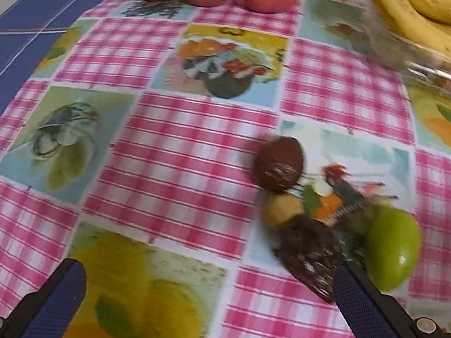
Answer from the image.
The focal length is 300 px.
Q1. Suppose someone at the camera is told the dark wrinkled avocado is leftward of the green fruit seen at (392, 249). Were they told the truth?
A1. yes

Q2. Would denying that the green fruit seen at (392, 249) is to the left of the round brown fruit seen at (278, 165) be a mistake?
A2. no

